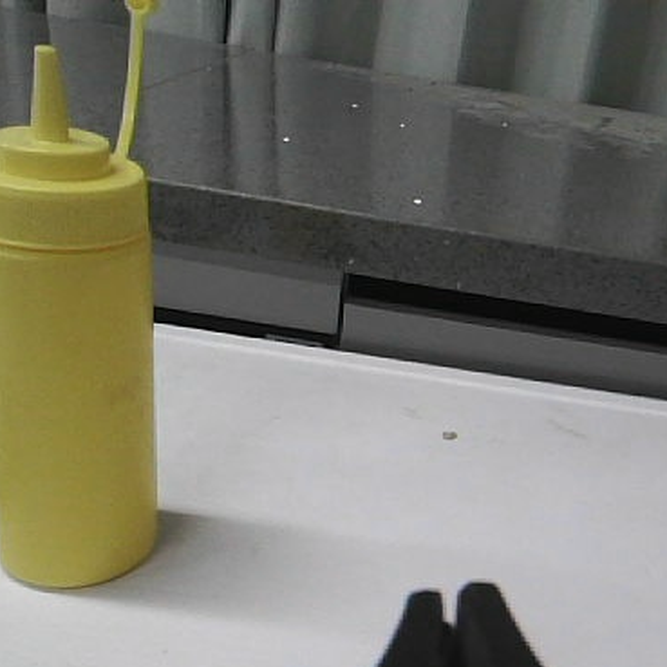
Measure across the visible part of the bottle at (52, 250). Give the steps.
True size: about 19.7 cm
Endpoints: (45, 45), (65, 585)
Apparent size = sqrt((65 - 45)^2 + (585 - 45)^2) = 540 px
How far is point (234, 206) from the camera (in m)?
0.546
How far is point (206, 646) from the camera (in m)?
0.342
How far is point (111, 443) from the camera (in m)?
0.335
